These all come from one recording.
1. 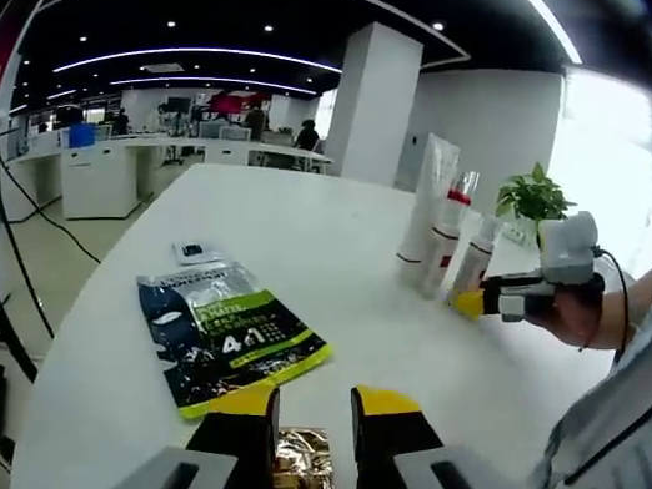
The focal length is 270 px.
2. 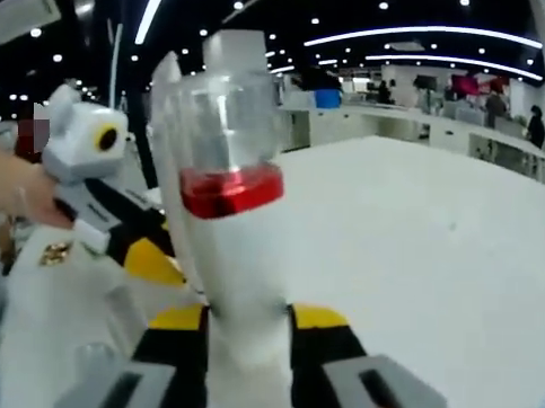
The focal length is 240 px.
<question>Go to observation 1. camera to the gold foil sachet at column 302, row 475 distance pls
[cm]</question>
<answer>Approximately 9.4 cm</answer>
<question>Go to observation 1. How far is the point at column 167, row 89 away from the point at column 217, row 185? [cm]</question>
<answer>Approximately 584.6 cm</answer>
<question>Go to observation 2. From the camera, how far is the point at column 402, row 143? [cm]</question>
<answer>Approximately 74.9 cm</answer>
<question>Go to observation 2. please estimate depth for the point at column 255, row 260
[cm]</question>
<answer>Approximately 9.4 cm</answer>
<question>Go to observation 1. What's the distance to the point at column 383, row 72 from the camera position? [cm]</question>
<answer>Approximately 244.9 cm</answer>
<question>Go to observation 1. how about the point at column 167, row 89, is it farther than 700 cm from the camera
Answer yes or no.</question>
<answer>No</answer>
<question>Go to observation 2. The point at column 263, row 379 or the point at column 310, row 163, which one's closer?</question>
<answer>The point at column 263, row 379</answer>
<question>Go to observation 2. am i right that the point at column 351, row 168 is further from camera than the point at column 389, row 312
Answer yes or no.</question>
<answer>Yes</answer>
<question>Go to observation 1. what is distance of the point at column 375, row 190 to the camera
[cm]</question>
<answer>Approximately 103.3 cm</answer>
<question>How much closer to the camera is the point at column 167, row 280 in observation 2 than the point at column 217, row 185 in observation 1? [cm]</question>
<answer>44.3 cm</answer>
